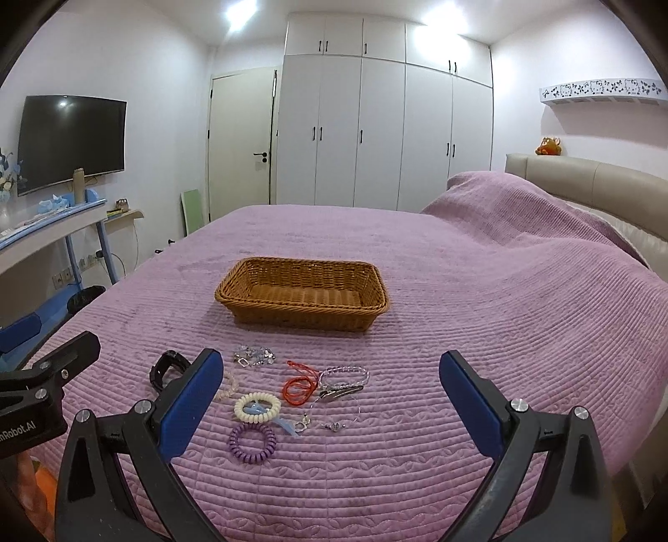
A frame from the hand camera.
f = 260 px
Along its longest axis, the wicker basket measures 289 millimeters.
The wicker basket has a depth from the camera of 377 millimeters.
